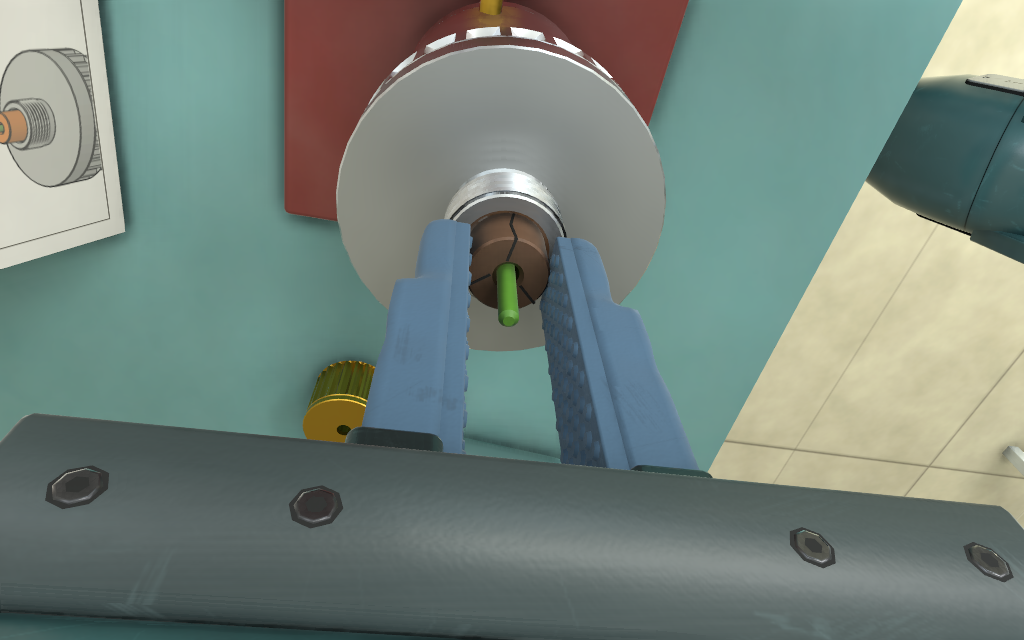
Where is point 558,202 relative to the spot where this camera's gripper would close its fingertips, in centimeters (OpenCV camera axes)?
(1.4, -1.8, 1.6)

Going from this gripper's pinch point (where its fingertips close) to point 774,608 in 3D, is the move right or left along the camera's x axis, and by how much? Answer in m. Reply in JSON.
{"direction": "right", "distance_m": 0.026}

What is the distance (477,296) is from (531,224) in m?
0.02

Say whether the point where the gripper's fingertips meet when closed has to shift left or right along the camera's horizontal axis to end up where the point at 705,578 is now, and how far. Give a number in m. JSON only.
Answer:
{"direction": "right", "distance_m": 0.020}

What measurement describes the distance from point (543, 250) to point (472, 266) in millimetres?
17

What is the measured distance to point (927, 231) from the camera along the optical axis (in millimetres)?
1290

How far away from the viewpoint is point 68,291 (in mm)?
327

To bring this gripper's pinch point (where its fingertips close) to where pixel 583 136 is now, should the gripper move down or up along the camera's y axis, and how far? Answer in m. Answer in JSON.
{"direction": "up", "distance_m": 0.033}

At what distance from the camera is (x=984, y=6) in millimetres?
1052

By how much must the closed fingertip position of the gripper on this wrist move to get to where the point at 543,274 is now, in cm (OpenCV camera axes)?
(0.9, 0.3, -0.5)

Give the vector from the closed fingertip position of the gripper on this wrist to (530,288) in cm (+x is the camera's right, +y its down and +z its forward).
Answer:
(0.6, 0.6, -0.3)

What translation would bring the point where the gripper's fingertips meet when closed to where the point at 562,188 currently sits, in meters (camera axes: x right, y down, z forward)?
(0.015, -0.022, 0.014)

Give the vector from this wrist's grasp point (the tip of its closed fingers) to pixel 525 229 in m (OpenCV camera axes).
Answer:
(0.004, -0.008, -0.005)

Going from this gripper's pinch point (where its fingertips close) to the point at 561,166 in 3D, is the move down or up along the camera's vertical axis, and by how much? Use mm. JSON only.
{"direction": "up", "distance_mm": 27}

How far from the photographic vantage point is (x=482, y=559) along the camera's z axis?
2.22 inches

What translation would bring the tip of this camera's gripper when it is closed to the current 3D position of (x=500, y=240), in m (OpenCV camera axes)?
(-0.001, -0.005, -0.011)

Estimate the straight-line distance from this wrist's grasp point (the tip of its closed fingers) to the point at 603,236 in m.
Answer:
0.04

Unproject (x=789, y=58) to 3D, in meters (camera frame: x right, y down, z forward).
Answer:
(0.123, -0.116, 0.276)

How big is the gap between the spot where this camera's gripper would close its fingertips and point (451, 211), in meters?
0.02

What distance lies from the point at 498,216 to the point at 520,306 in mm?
23
